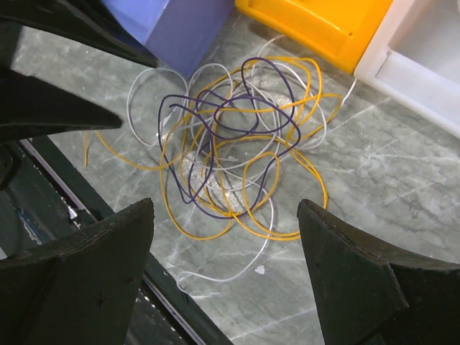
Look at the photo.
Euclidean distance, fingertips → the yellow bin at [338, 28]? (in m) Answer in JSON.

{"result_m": 0.156}

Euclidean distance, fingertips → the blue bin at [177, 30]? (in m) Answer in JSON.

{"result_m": 0.171}

